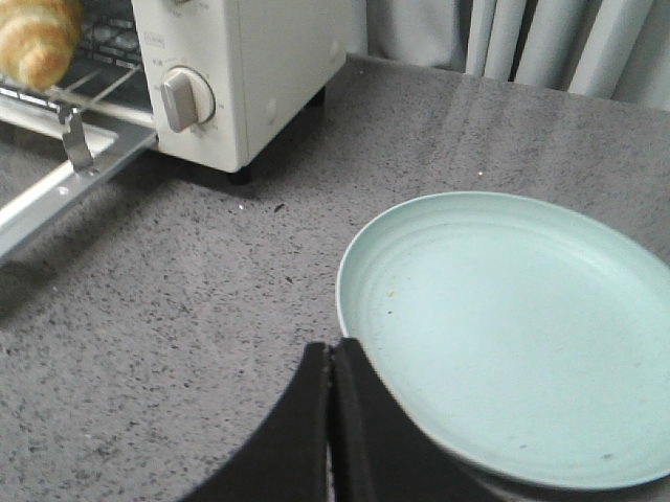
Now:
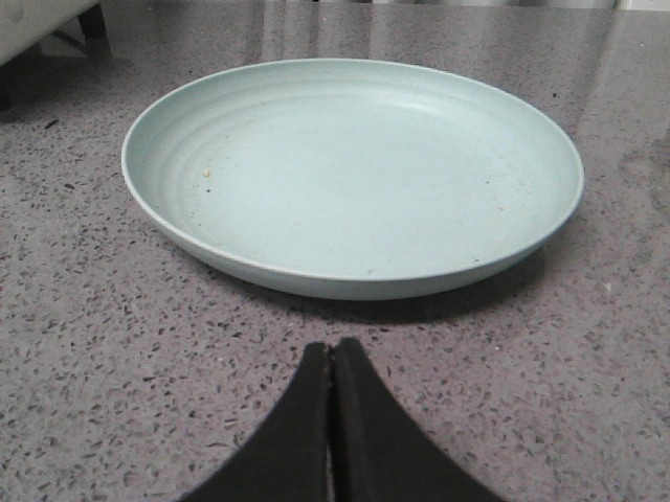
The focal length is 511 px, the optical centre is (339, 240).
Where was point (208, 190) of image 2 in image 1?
[390, 312]
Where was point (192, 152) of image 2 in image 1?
[382, 268]
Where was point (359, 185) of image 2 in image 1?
[516, 337]
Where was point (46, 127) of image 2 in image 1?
[275, 210]
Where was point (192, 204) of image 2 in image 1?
[377, 324]
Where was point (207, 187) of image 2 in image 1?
[389, 308]
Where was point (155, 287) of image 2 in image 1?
hidden
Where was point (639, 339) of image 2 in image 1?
out of view
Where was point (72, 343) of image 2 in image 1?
hidden
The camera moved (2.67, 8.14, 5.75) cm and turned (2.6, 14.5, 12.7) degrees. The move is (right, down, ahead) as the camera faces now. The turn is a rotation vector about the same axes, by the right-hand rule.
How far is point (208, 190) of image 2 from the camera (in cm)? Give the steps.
Same point in image 1: (390, 312)
Lens distortion: small
With the camera's turn undone = (390, 312) rotated by (-2.6, -14.5, -12.7) degrees = (278, 337)
Parallax in y = 337 − 190 = 147 px
Pixels from centre = 337 − 240 = 97 px
Depth = (focal length × move down − pixels from centre × move ahead) / parallax = (511 × 8.14 − 97 × 5.75) / 147 = (4159.54 − 557.75) / 147 = 3601.79 / 147 = 24.5 cm
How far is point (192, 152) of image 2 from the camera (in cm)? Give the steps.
Same point in image 1: (382, 268)
Lens distortion: small
With the camera's turn undone = (382, 268) rotated by (-2.6, -14.5, -12.7) degrees = (261, 296)
Parallax in y = 296 − 152 = 144 px
Pixels from centre = 296 − 240 = 56 px
Depth = (focal length × move down − pixels from centre × move ahead) / parallax = (511 × 8.14 − 56 × 5.75) / 144 = (4159.54 − 322) / 144 = 3837.54 / 144 = 26.6 cm
